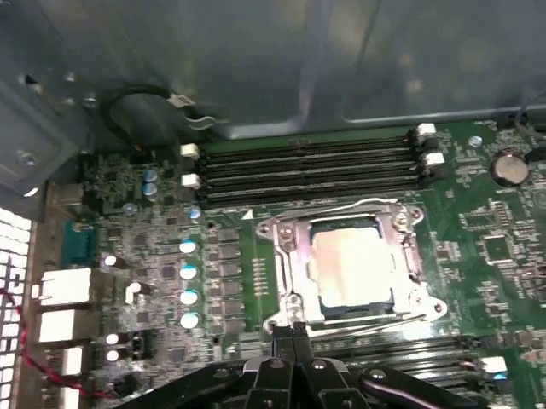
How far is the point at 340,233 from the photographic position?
197 mm

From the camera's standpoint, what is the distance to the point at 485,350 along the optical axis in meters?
0.177

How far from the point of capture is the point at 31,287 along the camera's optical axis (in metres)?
0.163

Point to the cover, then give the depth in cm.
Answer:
(409,256), 19.5 cm

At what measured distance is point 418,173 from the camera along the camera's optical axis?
210 millimetres

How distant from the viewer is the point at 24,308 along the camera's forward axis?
158mm

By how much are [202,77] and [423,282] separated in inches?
6.47

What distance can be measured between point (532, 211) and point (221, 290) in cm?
19.8

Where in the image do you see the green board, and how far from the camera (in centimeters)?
(478, 256), 20.1 centimeters

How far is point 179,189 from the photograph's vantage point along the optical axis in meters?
0.212

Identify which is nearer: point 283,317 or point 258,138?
point 283,317

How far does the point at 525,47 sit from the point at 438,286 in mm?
134

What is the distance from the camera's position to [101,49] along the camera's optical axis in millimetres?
145

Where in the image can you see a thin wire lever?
[384,325]

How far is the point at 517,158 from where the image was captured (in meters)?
0.215

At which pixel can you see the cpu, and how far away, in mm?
(354, 267), 191 mm

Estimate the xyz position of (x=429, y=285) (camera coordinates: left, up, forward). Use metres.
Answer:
(-0.092, -0.045, 0.196)

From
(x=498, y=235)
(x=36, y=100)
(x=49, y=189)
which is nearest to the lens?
(x=36, y=100)

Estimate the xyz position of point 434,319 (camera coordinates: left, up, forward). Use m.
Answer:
(-0.092, -0.063, 0.188)

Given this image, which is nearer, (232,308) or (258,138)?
(232,308)

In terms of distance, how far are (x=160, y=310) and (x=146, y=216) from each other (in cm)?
5.7
